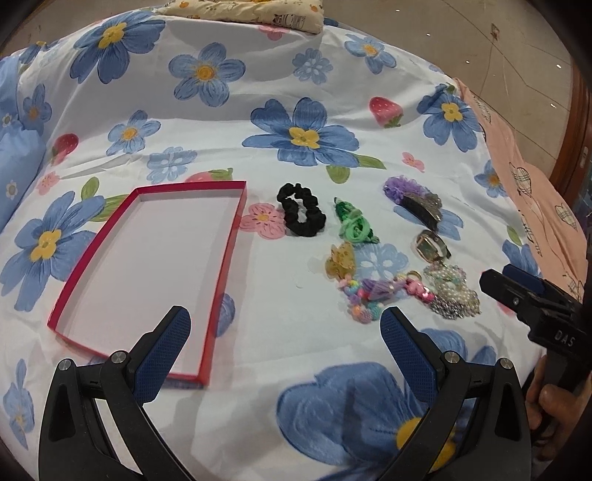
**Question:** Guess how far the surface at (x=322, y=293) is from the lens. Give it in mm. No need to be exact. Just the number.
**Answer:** 239

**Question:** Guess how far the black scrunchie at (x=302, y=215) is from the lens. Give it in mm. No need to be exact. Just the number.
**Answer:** 330

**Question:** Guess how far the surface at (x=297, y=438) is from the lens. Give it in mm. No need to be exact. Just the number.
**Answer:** 119

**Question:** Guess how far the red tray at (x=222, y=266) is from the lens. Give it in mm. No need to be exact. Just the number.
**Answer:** 222

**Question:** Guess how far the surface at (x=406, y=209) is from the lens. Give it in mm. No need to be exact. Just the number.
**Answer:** 379

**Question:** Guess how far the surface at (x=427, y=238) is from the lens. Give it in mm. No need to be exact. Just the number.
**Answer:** 292

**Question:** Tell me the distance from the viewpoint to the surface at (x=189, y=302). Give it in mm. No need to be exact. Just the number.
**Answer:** 219

